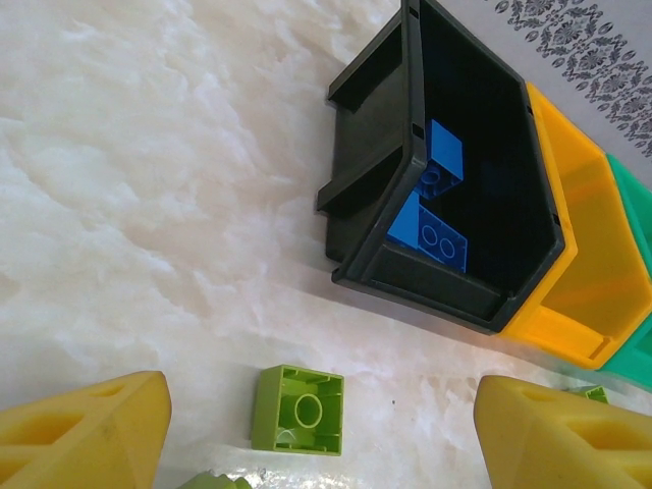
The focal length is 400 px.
Operator: From the wrist camera, does the upturned yellow-green lego show up left or right of the gripper?
Robot: left
Operator: Along the gripper's pointing direction, would the upturned yellow-green lego lie beyond a 0.021 m advance?
Robot: Yes
Operator: vertical gripper-frame offset to the upturned yellow-green lego? [meters] No need to be exact. Positive means up.
Robot: -0.06
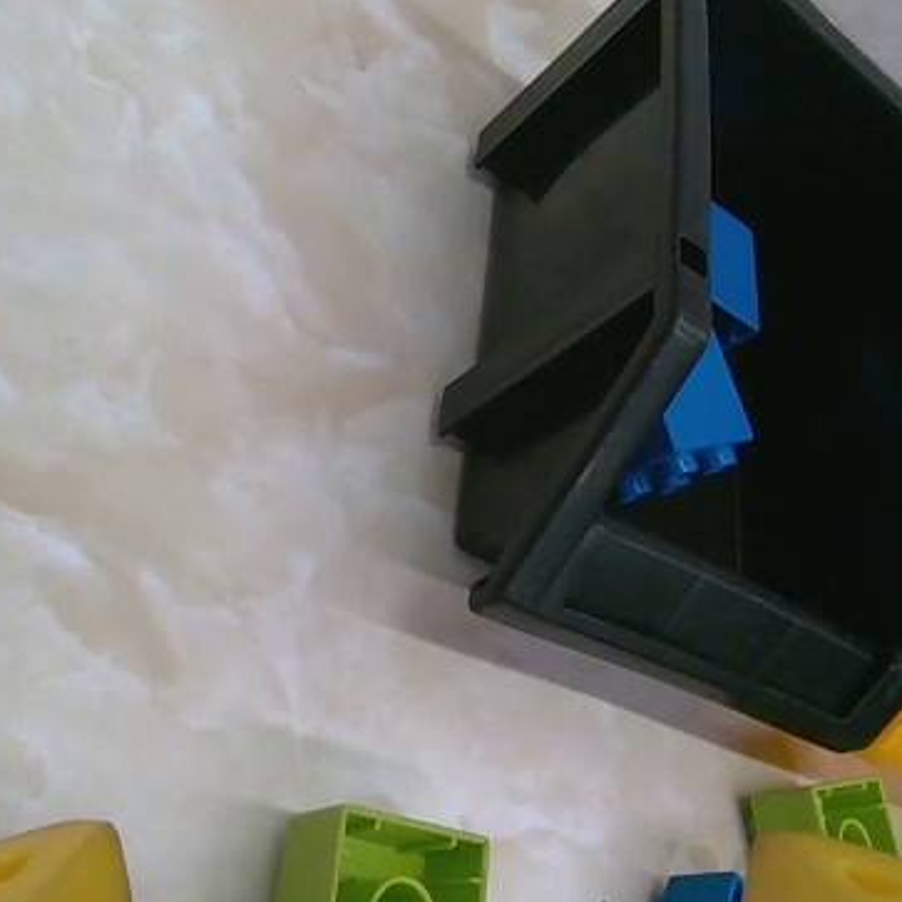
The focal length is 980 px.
Operator: From the wrist camera, does the black bin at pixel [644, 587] show up left or right of the gripper?
Robot: right
Operator: Along the gripper's pointing direction, would the black bin lie beyond a 0.19 m advance?
Robot: No
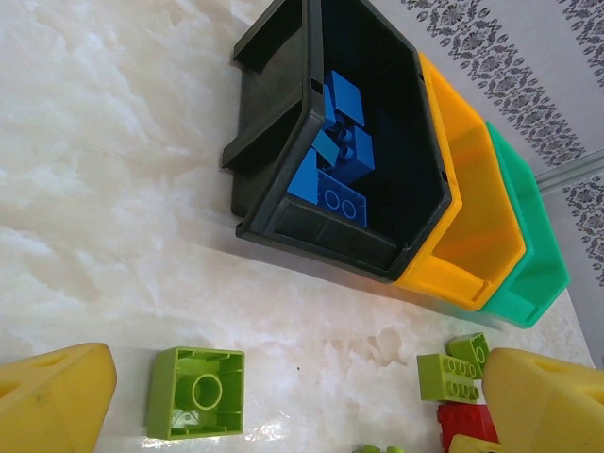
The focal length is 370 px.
Operator: Along the gripper's pointing direction, would the black bin at pixel [282, 124] lie beyond a 0.2 m advance?
Robot: No
